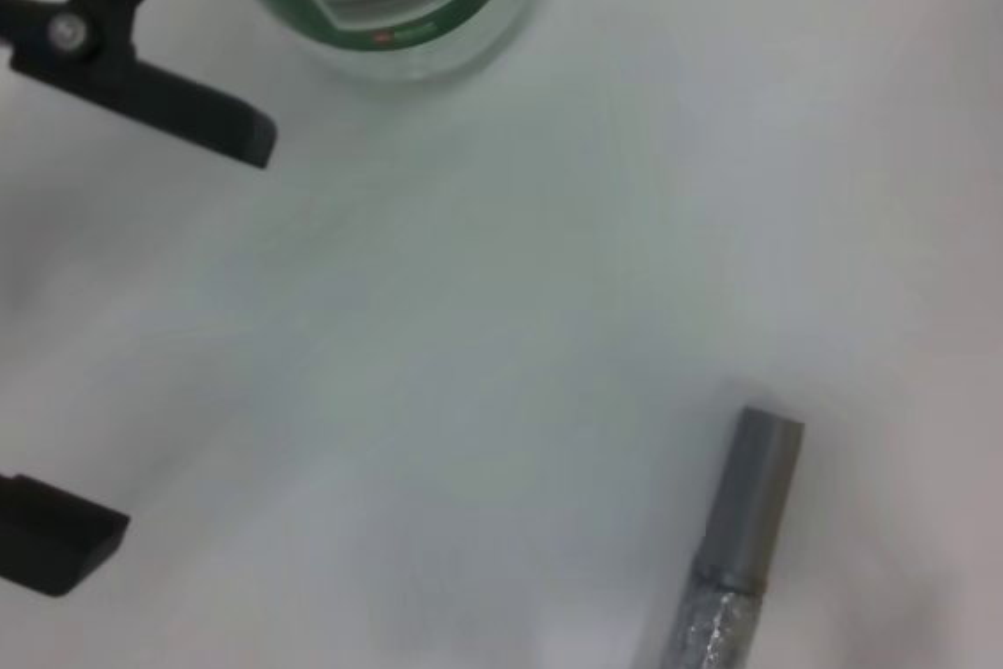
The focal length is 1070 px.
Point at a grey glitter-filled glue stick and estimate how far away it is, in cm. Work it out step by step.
Position in the image: (717, 618)
Edge pixels: (697, 555), (766, 577)
Span in pixels = sqrt((766 - 697)^2 + (577 - 555)^2) = 72 px
Physical span ≈ 1.3 cm
Distance from the camera = focal length * physical span / span in pixels = 1070 * 1.3 / 72 = 19.3 cm
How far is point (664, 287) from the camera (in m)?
0.212
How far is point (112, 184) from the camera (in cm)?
22.9
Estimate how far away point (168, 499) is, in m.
0.220
